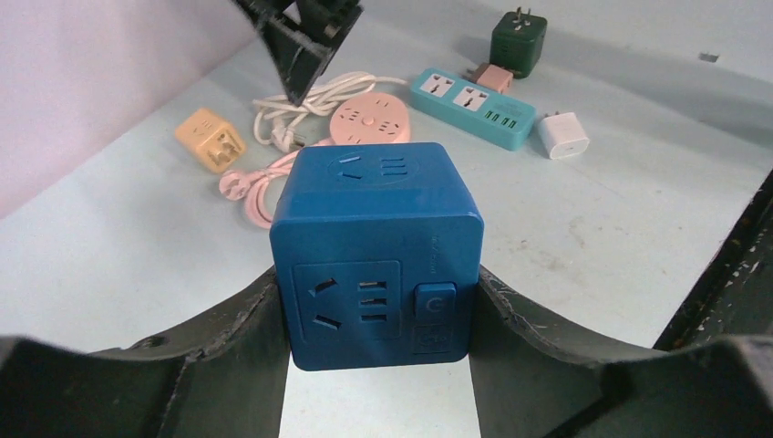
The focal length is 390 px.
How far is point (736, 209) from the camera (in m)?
0.394
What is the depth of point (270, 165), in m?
0.502
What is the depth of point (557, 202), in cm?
42.7
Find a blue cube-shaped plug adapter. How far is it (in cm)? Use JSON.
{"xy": [376, 228], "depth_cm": 10.4}
